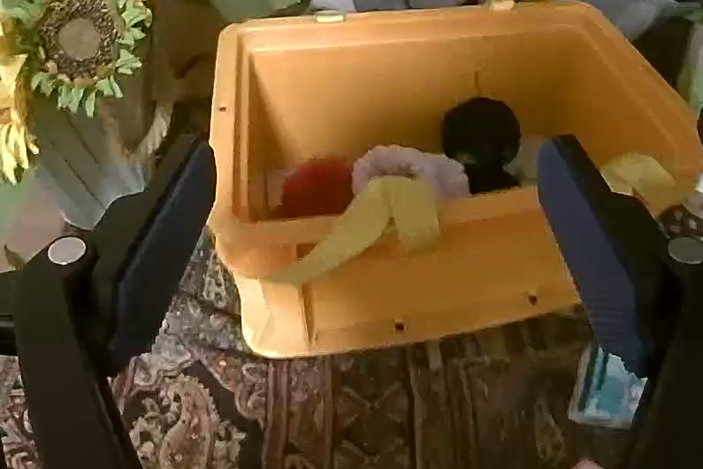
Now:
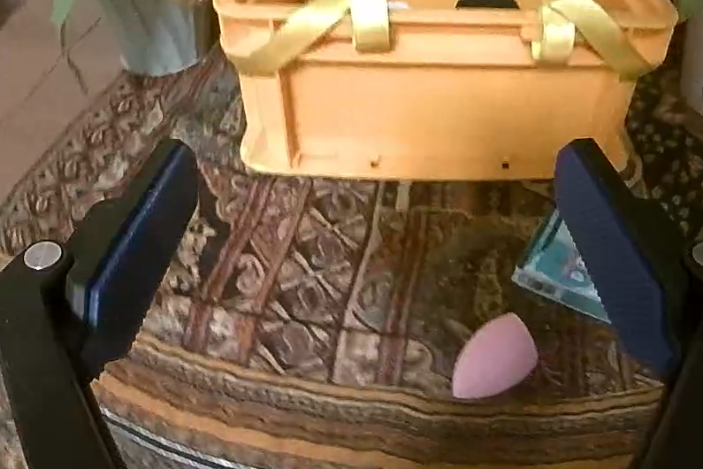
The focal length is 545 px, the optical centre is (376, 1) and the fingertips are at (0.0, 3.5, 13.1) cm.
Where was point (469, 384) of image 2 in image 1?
out of view
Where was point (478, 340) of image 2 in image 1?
out of view
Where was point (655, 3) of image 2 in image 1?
[686, 124]
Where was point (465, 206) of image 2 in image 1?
[500, 350]
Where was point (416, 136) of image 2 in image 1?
[442, 295]
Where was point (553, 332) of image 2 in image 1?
[615, 454]
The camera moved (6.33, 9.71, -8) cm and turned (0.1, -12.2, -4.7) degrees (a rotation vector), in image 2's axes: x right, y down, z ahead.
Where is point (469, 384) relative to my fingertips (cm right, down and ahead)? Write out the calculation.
Match in image 1: out of view, so can't triangulate
Estimated depth ≈ 22.7 cm
Right of the camera ≈ 4.8 cm
Down from the camera ≈ 19.7 cm
From the fingertips = (right, down, depth) − fingertips = (4.8, 19.7, 22.7) − (0.0, 3.5, 13.1) = (4.8, 16.2, 9.6) cm
Between the fingers? no
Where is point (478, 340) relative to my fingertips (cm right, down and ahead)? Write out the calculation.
Match in image 1: out of view, so can't triangulate
Estimated depth ≈ 24.1 cm
Right of the camera ≈ 5.3 cm
Down from the camera ≈ 17.7 cm
From the fingertips = (right, down, depth) − fingertips = (5.3, 17.7, 24.1) − (0.0, 3.5, 13.1) = (5.3, 14.2, 11.0) cm
Between the fingers? no
